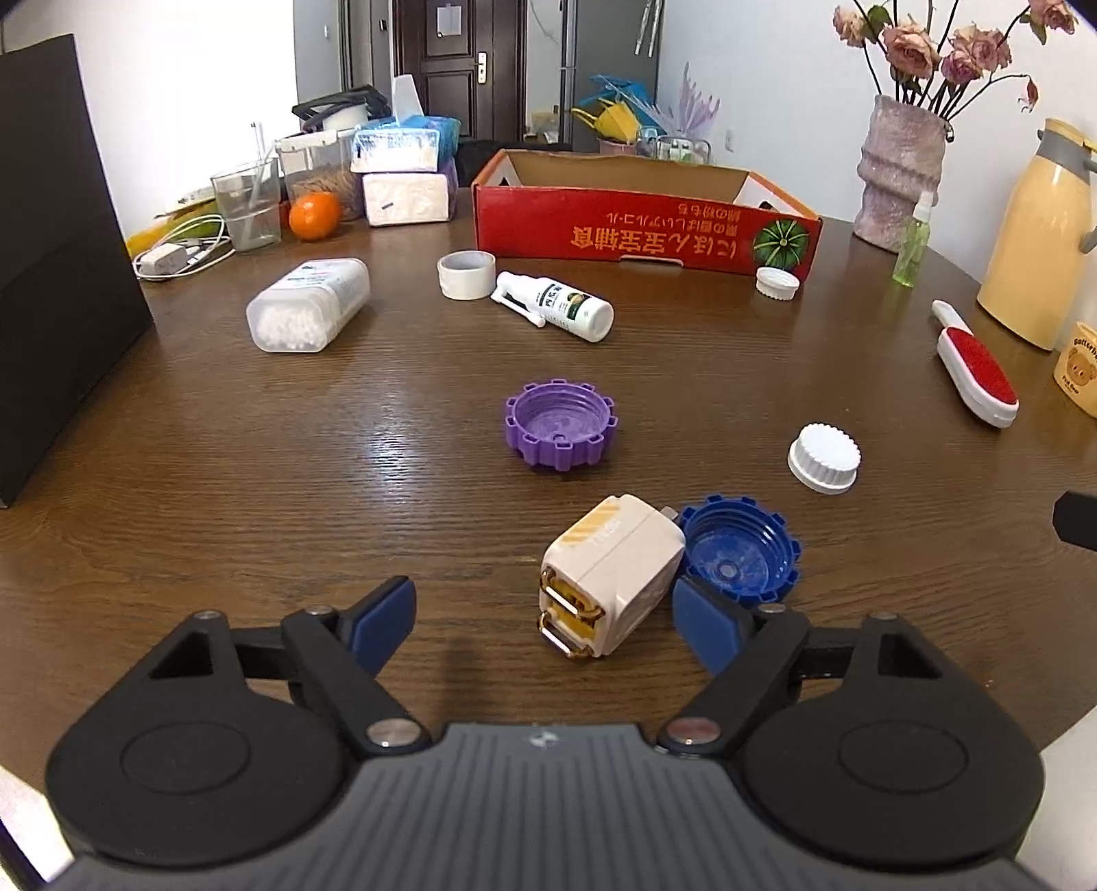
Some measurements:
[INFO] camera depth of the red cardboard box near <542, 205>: 40.5 cm
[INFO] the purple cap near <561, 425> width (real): 5.2 cm
